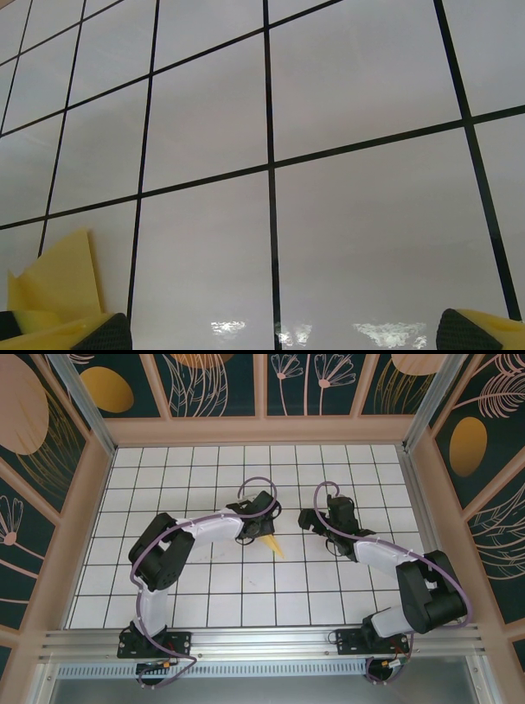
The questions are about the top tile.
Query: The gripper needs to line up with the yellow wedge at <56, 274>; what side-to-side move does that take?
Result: The sideways correction needed to align the end effector with the yellow wedge at <56, 274> is 16.1 centimetres to the left.
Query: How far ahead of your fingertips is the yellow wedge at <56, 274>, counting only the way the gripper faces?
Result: For the fingertips to be even with the yellow wedge at <56, 274>, the arm must advance 12.7 centimetres.
